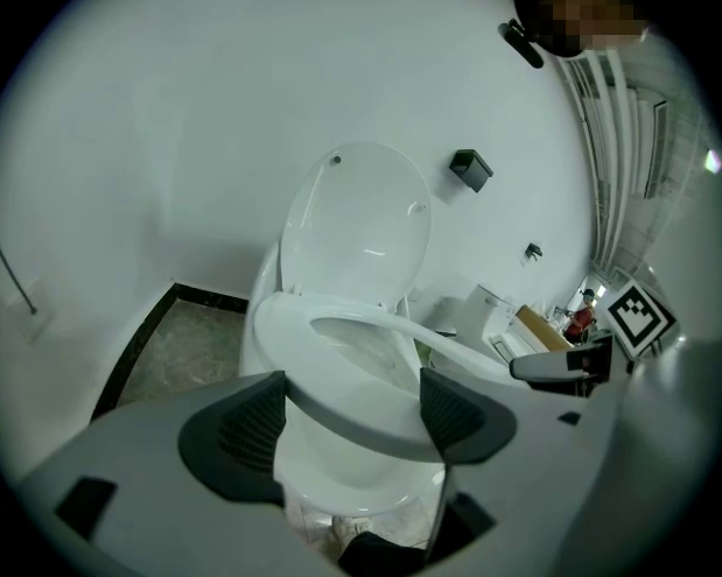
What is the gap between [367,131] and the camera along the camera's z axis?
509 mm

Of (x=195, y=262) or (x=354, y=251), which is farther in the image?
(x=195, y=262)

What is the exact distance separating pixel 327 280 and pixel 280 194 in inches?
16.47

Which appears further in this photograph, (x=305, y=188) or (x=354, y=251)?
(x=354, y=251)

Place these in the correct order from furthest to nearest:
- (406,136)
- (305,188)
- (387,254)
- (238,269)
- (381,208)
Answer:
(238,269) > (406,136) > (387,254) > (381,208) > (305,188)

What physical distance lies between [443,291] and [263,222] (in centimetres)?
109.6

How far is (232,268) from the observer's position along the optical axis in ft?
2.157

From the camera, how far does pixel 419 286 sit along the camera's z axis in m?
1.016

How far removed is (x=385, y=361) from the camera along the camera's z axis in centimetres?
45.9

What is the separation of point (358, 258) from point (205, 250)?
26.02 inches

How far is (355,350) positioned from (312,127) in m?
0.739

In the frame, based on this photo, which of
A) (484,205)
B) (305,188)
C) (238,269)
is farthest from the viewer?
(484,205)

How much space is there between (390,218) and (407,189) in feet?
0.293

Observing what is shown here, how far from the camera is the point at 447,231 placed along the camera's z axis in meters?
0.849

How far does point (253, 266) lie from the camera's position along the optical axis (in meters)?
0.684

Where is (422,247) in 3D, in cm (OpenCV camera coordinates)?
(17.4, -11.4, 47.2)

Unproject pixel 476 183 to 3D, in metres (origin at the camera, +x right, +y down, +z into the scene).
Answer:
(0.518, -0.467, 0.634)

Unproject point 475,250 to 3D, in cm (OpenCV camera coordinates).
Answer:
(71.8, -24.0, 98.1)

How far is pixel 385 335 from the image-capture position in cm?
43.8

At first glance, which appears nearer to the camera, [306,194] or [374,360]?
[306,194]

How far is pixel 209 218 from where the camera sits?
0.520m

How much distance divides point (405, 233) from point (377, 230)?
0.081 meters

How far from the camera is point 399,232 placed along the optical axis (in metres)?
0.442
